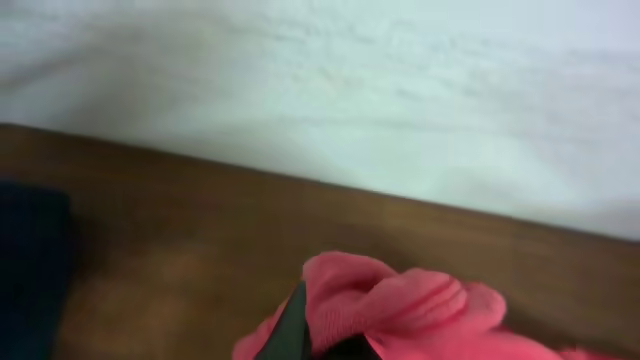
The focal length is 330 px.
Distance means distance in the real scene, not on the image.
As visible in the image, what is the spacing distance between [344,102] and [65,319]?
0.763ft

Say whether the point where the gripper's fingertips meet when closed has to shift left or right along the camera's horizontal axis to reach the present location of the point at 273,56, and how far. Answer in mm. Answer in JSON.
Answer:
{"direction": "left", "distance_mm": 25}

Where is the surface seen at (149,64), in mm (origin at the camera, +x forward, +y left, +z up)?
(203, 108, 73)

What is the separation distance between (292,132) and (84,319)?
7.42 inches

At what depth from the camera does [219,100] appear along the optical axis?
0.219 meters

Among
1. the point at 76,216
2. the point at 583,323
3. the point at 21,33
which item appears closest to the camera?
the point at 21,33

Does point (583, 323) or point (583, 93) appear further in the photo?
point (583, 323)

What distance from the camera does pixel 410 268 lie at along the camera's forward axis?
242 millimetres

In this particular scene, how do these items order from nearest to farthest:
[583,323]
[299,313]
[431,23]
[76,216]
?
[299,313] → [431,23] → [583,323] → [76,216]

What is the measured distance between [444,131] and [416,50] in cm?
6.3

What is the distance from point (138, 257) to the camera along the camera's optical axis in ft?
0.781

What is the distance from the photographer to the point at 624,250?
0.837 feet

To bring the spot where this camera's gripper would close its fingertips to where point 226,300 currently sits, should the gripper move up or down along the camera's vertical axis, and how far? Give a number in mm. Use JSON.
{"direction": "down", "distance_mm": 50}

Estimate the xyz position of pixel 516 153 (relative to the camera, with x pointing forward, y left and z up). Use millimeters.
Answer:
(208, -126, 17)

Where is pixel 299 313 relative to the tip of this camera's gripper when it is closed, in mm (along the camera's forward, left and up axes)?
(-24, 4, 4)

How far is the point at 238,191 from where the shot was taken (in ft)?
0.886

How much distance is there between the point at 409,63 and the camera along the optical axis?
0.167 meters

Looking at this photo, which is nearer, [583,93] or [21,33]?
[583,93]

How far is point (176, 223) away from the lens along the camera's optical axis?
0.253 meters

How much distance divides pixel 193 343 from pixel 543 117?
0.253m

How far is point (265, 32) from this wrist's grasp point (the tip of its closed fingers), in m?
0.135

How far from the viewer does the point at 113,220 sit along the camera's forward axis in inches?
9.94

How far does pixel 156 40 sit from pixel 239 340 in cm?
19.2

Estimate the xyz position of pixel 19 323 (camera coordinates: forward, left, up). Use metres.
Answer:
(0.184, 0.172, -0.082)

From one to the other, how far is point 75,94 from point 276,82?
0.165 m

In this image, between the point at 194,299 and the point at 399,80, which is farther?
the point at 194,299

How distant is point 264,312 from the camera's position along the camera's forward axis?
0.222m
